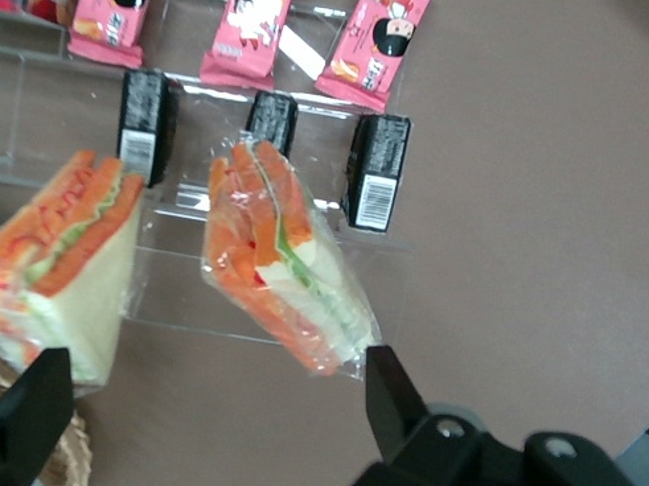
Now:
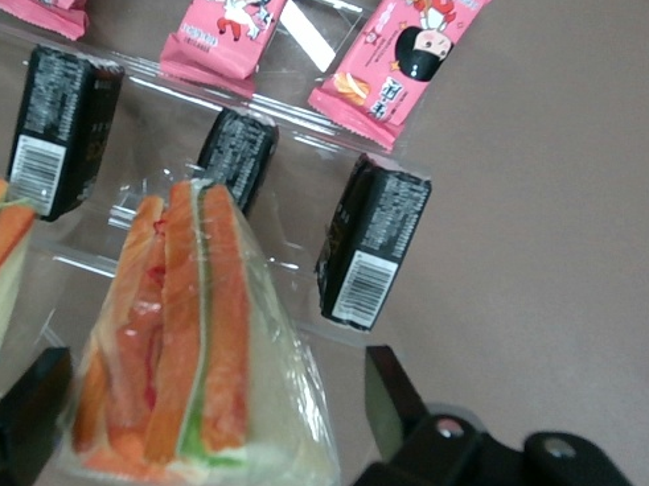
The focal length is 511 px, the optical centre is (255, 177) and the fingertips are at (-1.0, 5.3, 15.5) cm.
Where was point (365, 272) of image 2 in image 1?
[374, 189]
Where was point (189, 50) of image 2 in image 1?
[222, 62]
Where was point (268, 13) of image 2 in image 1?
[276, 26]
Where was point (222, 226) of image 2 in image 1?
[273, 161]
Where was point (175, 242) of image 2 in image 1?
[243, 174]
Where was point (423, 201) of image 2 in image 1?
[406, 132]
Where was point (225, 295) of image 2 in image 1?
[284, 187]
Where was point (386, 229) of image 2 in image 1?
[384, 156]
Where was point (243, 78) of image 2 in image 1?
[265, 76]
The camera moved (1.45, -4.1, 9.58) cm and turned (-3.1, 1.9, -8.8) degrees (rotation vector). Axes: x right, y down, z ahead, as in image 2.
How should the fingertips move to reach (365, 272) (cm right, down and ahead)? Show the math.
Match in image 1: (374, 189)
Lens distortion: small
Without the rotation = (374, 189) rotated by (3.1, -1.9, 8.8) degrees = (355, 178)
Parallax in y = 178 − 272 = -94 px
Pixels from centre = 178 − 177 = 1 px
Depth = (focal length × move down − pixels from centre × move ahead) / parallax = (511 × (-4.1) − 1 × 9.58) / (-94) = (-2095.1 − 9.58) / (-94) = -2104.68 / (-94) = 22.4 cm
Right of the camera = (x − centre x) × depth / focal length = (365 − 255) × 22.4 / 511 = 4.8 cm
Down from the camera = (y − centre y) × depth / focal length = (272 − 177) × 22.4 / 511 = 4.2 cm
Offset = (right, down, depth) − fingertips = (4.8, 4.2, 22.4) − (-1.0, 5.3, 15.5) = (5.8, -1.1, 6.9) cm
Would the fingertips close on that exact spot? no
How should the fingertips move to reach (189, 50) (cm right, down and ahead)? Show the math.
Match in image 1: (222, 62)
Lens distortion: small
Without the rotation = (222, 62) rotated by (3.1, -1.9, 8.8) degrees = (225, 27)
Parallax in x = 225 − 189 = 36 px
Pixels from centre = 225 − 255 = -30 px
Depth = (focal length × move right − pixels from centre × move ahead) / parallax = (511 × 1.45 − (-30) × 9.58) / 36 = (740.95 − (-287.4)) / 36 = 1028.35 / 36 = 28.6 cm
Right of the camera = (x − centre x) × depth / focal length = (189 − 255) × 28.6 / 511 = -3.7 cm
Down from the camera = (y − centre y) × depth / focal length = (50 − 177) × 28.6 / 511 = -7.1 cm
Offset = (right, down, depth) − fingertips = (-3.7, -7.1, 28.6) − (-1.0, 5.3, 15.5) = (-2.7, -12.4, 13.1) cm
Would the fingertips close on that exact spot? no
